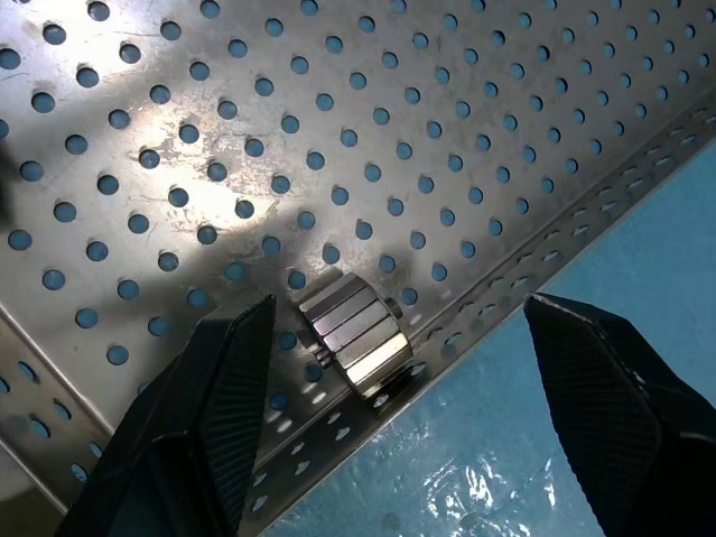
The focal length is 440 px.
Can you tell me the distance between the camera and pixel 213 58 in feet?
0.450

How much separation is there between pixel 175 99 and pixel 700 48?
227 mm

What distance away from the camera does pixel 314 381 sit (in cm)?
14.6

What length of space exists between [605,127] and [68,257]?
204mm

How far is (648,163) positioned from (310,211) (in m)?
0.139

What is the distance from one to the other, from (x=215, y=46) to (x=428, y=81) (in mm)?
74

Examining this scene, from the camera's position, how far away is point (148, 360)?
0.131 metres

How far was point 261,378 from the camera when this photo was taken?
0.091m

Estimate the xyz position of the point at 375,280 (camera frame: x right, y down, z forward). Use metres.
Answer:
(0.006, 0.004, 0.154)

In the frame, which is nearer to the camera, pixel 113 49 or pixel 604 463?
pixel 604 463

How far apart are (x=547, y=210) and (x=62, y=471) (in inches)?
7.20

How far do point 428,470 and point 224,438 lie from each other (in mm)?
105

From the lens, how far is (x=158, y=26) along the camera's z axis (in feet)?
0.437

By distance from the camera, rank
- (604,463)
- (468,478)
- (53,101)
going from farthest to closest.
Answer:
(468,478) → (53,101) → (604,463)

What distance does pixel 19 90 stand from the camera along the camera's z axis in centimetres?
12.0

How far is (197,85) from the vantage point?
0.136m

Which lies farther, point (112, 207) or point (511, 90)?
point (511, 90)

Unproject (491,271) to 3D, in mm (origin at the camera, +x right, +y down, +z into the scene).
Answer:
(51, 1, 167)

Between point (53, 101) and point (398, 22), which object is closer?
point (53, 101)

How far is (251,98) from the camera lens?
14.1 cm

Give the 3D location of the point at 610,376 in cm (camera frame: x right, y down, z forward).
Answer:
(4.1, 1.8, 7.2)

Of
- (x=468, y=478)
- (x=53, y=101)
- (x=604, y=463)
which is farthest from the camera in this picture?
(x=468, y=478)

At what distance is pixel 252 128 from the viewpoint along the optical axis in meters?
0.141
